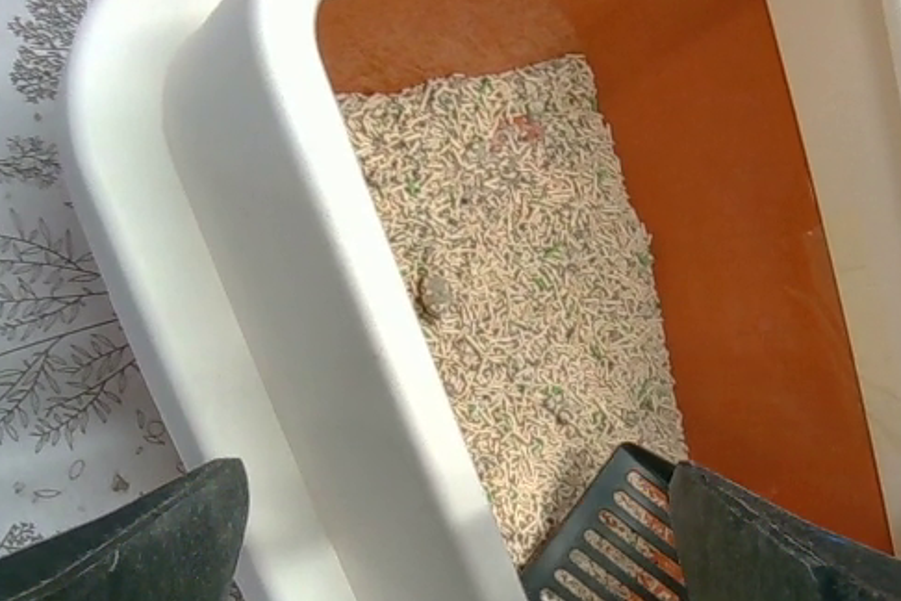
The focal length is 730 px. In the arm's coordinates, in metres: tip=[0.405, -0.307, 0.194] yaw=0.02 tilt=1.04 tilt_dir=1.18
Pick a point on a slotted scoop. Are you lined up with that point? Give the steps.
Slotted scoop: at (605, 590)
Where the gripper would land if lowered vertically: (458, 480)
Gap right in the picture ≈ 0.159 m
Gap up in the picture ≈ -0.066 m
Picture right, in the arm's axes = (cos(yaw), sin(yaw)) = (cos(0.02), sin(0.02)) = (1.000, 0.020)
Picture up, in the arm's axes = (-sin(yaw), cos(yaw)) = (-0.020, 1.000)
Move = gap right · picture right + gap up · picture up = 0.159 · (1.000, 0.020) + (-0.066) · (-0.020, 1.000) = (0.160, -0.063) m
Target = tip + move = (0.405, -0.307) + (0.160, -0.063) = (0.565, -0.370) m
Distance to move = √(0.160² + (-0.063)²) = 0.172 m
Lined up (within 0.02 m)? 0.172 ≥ 0.02, so no
